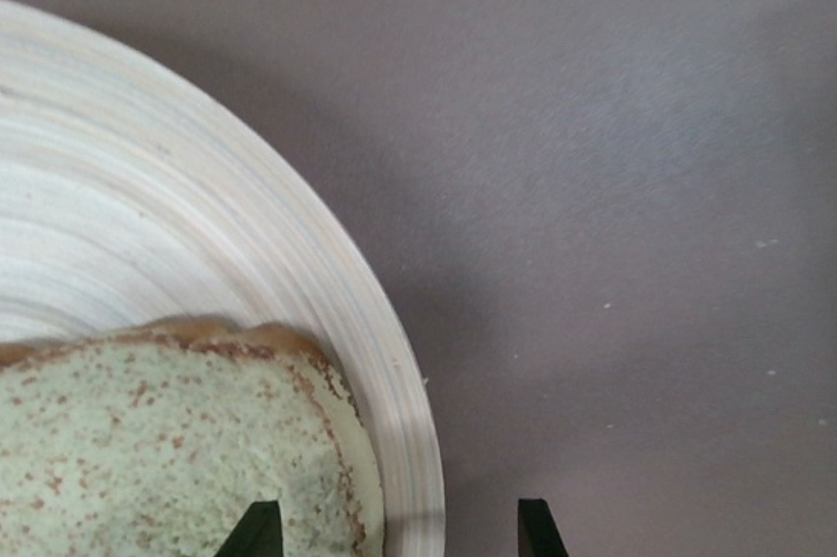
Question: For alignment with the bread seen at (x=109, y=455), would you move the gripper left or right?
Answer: Left

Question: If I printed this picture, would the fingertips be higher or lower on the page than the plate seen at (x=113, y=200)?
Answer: Lower

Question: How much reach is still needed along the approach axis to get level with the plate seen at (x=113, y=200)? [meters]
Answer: Around 0.020 m

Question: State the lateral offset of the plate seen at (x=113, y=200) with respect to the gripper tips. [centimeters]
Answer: Left by 8.4 cm

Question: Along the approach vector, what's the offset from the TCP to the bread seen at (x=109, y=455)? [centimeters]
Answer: Around 1.1 cm

